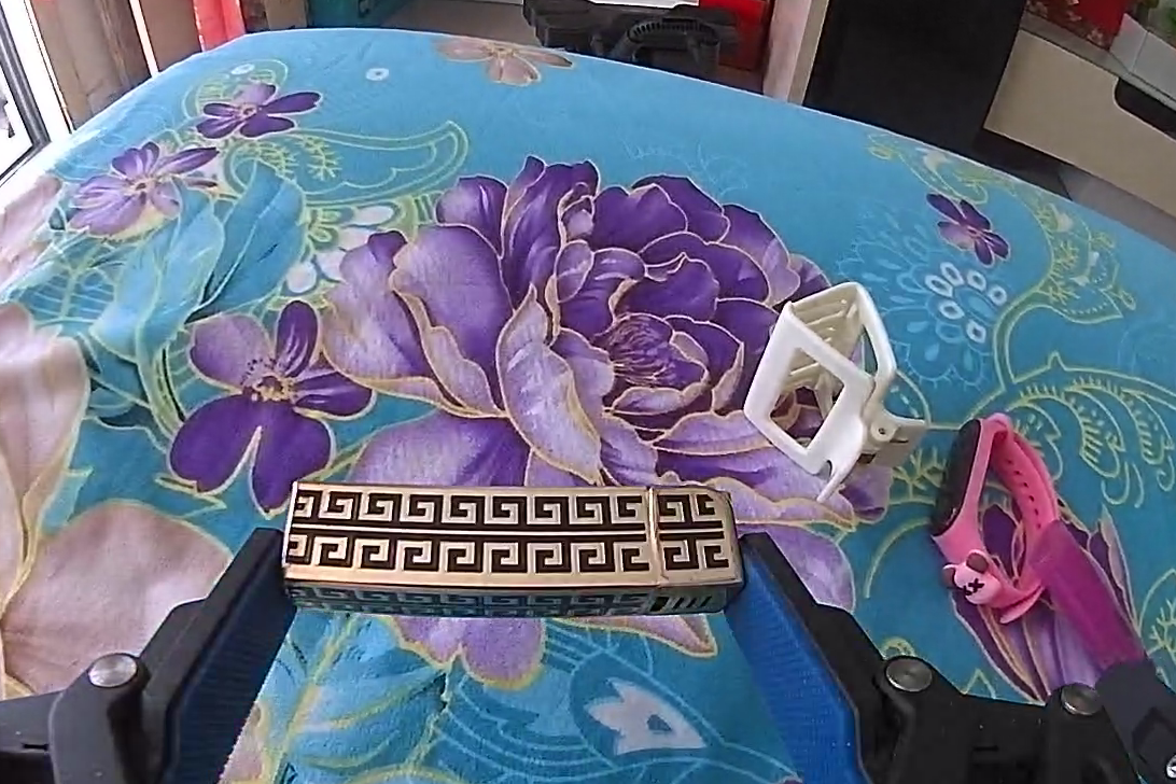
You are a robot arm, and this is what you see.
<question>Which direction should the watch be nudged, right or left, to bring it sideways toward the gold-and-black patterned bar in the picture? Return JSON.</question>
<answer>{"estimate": "left"}</answer>
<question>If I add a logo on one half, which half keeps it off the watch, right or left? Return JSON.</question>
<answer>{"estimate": "left"}</answer>
